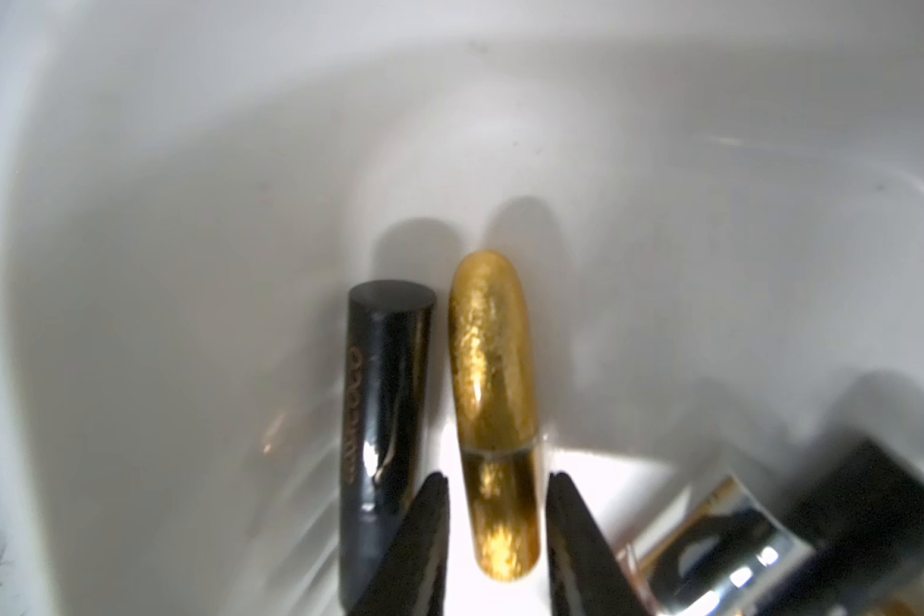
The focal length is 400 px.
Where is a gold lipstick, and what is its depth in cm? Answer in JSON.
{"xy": [491, 356], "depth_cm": 8.6}
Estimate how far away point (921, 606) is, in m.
0.093
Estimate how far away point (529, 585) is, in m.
0.115
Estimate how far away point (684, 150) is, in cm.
7.8
